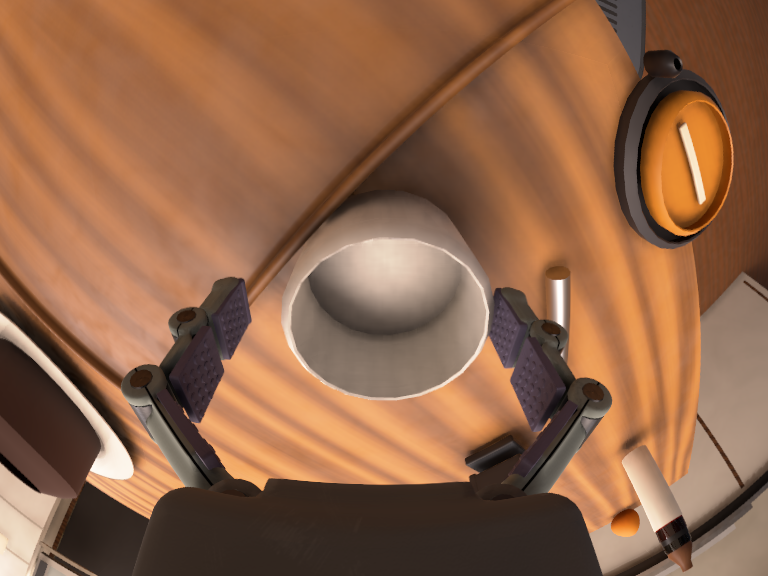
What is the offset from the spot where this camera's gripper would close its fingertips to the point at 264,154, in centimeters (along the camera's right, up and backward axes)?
(-4.9, 6.8, 0.3)

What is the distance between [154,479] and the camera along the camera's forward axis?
1.094ft

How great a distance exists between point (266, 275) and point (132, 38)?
15.0 centimetres

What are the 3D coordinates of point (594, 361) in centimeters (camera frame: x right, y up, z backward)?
(17.4, -6.1, -23.0)

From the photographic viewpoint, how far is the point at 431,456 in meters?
0.282

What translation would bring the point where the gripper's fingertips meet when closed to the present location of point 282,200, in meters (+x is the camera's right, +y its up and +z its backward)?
(-0.042, 0.048, -0.009)

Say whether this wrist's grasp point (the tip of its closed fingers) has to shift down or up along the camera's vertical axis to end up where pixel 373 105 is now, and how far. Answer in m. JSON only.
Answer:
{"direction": "up", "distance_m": 0.085}

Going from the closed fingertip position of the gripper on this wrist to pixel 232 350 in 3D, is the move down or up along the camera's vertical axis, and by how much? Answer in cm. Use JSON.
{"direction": "down", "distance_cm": 1.8}

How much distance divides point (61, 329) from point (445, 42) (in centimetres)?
35.0

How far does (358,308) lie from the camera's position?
7.58 inches

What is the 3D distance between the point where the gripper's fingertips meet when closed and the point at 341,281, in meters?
0.048

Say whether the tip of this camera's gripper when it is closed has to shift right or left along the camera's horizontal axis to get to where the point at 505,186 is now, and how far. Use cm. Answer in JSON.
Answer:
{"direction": "right", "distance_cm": 7.0}

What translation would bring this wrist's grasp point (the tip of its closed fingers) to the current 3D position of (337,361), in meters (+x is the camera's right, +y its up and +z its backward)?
(-0.018, -0.032, -0.029)

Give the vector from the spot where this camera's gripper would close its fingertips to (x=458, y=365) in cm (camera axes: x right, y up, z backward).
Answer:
(4.2, -3.1, -1.5)

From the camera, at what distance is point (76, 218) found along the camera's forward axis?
0.146m

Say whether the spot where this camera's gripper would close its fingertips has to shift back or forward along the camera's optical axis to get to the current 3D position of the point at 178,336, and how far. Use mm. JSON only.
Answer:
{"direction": "back", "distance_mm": 43}

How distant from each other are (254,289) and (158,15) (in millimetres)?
155

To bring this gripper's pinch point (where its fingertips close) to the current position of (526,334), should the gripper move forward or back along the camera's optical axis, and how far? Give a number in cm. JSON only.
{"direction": "back", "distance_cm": 2.4}

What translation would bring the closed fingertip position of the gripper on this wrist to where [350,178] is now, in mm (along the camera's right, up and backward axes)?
(-8, 53, 5)

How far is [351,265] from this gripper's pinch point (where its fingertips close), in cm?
4.5
